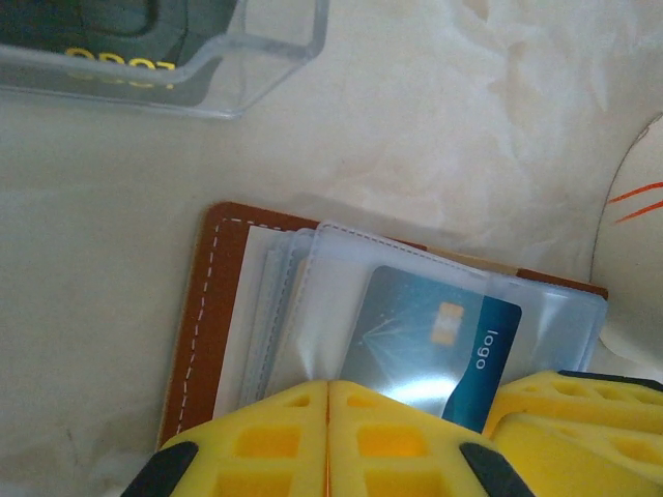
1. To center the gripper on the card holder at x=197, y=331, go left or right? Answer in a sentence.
I'd say left.
